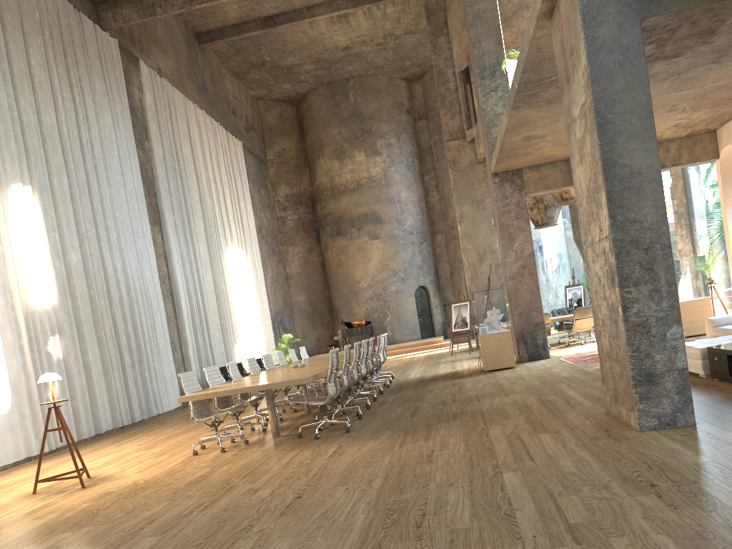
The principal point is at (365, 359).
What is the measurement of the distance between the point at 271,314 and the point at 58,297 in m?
13.4

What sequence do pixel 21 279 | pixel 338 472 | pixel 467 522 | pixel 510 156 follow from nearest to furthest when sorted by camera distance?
pixel 467 522 → pixel 338 472 → pixel 21 279 → pixel 510 156

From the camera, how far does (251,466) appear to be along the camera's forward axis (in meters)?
6.42

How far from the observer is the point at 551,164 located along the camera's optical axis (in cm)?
1244

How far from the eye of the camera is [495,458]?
5075 mm

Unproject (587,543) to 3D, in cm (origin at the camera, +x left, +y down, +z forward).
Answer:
(-108, 90, 306)

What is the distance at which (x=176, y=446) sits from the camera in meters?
8.79

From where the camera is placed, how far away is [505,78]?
1245cm

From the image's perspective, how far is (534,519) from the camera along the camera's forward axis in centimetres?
352

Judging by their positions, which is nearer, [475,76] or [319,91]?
[475,76]

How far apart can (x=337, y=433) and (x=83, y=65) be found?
10253mm

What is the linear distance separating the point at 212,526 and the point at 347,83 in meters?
25.1

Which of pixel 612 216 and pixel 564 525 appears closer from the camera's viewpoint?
pixel 564 525

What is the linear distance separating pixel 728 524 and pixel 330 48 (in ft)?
78.0

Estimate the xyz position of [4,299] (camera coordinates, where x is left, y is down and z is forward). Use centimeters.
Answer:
(548, -90, 953)

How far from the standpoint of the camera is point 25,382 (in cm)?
979

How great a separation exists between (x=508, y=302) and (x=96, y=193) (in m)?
8.67

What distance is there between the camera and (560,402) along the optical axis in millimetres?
7222

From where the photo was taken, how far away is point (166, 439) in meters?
9.77

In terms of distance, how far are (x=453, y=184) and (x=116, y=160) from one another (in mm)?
10098

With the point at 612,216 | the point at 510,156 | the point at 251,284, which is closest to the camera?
the point at 612,216

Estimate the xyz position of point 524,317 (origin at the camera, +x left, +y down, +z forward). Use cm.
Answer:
(-321, -86, 1273)

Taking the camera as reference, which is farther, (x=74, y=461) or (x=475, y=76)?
(x=475, y=76)
